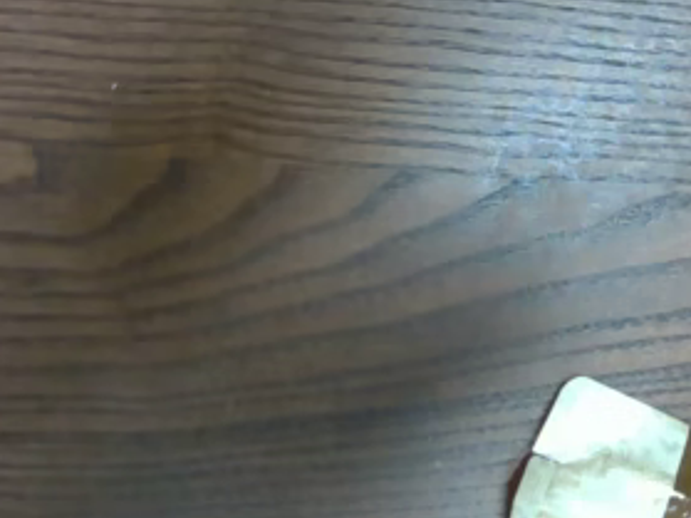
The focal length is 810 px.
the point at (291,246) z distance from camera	24.0 centimetres
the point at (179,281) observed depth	24.4 centimetres
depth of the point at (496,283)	23.7 centimetres
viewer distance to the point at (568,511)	23.0 centimetres
